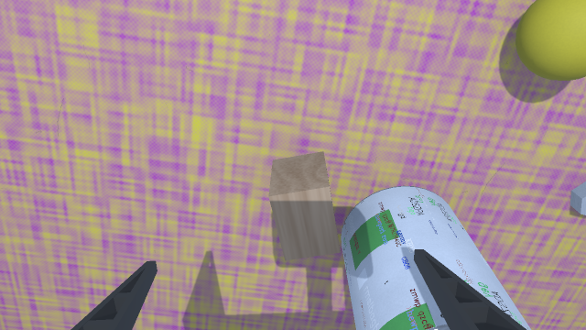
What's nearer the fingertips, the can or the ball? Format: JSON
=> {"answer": "can"}
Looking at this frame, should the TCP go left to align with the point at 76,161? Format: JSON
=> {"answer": true}
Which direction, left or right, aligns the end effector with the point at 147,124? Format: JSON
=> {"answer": "left"}
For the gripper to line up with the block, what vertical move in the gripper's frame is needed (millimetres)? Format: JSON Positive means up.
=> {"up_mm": 3}
